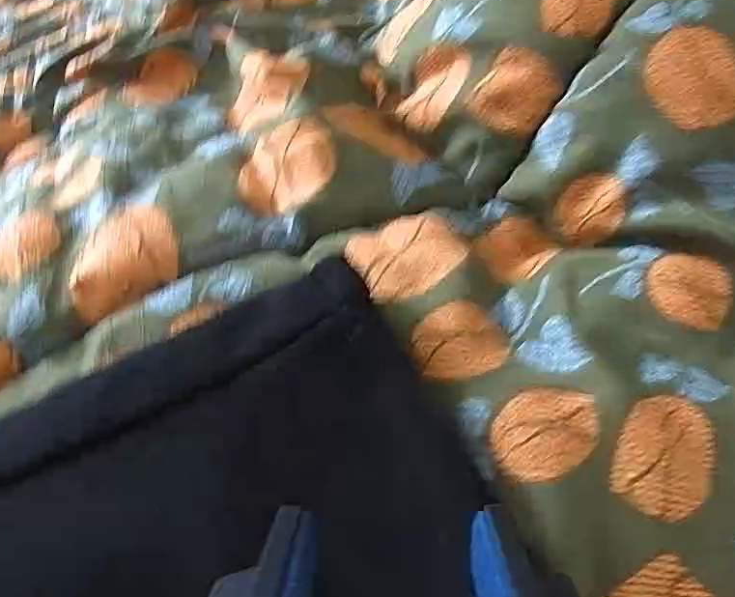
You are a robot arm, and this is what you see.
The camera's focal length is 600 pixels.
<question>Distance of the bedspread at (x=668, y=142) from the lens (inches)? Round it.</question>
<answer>Its depth is about 7 inches.</answer>
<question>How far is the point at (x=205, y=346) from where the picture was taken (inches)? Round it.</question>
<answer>Close to 7 inches.</answer>
